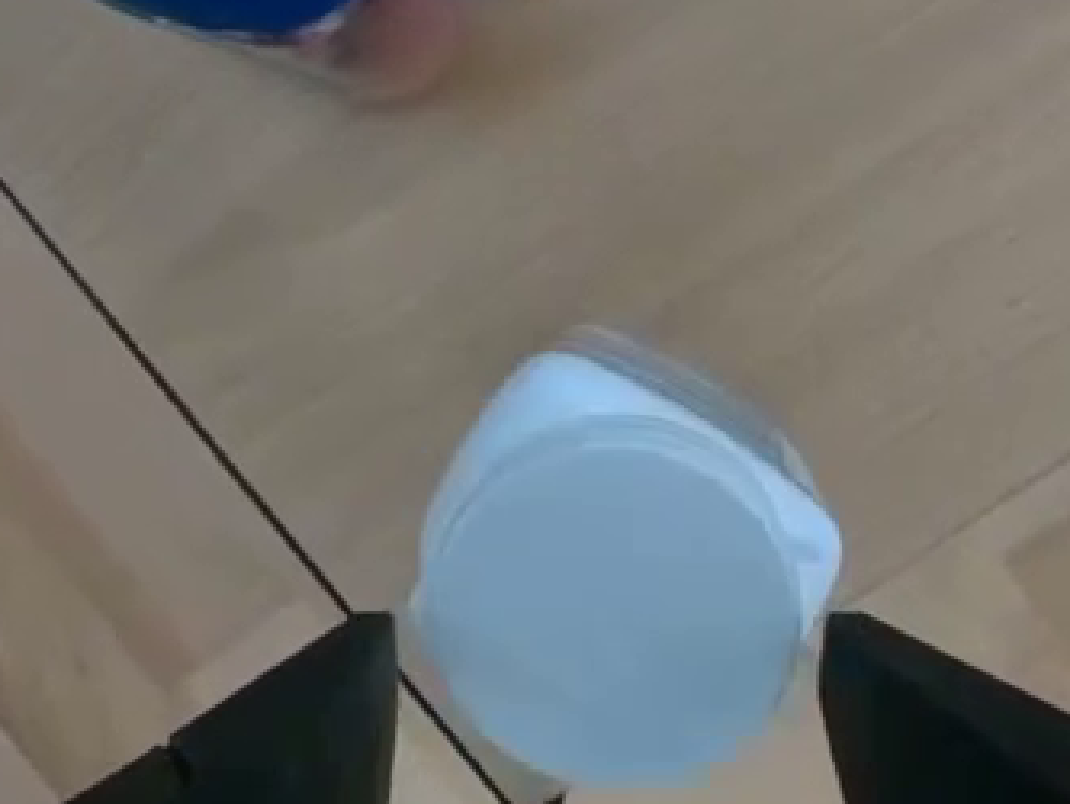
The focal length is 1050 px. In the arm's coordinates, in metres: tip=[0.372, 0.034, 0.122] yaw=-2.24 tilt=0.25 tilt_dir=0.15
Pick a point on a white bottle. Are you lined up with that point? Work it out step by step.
White bottle: at (634, 551)
Spot straight below the gripper: (623, 651)
Offset right in the picture ~ 0.001 m
Offset up in the picture ~ 0.011 m
Picture right, in the arm's axes = (cos(yaw), sin(yaw)) = (cos(-2.24), sin(-2.24)) = (-0.620, -0.784)
Picture up, in the arm's axes = (-sin(yaw), cos(yaw)) = (0.784, -0.620)
Move = offset right * picture right + offset up * picture up = 0.001 * (-0.620, -0.784) + 0.011 * (0.784, -0.620) = (0.008, -0.008) m
New position = tip + move = (0.372, 0.034) + (0.008, -0.008) = (0.380, 0.026) m
Length of the move = sqrt(0.008**2 + (-0.008)**2) = 0.011 m
Lined up (within 0.02 m)? 0.011 < 0.02, so yes
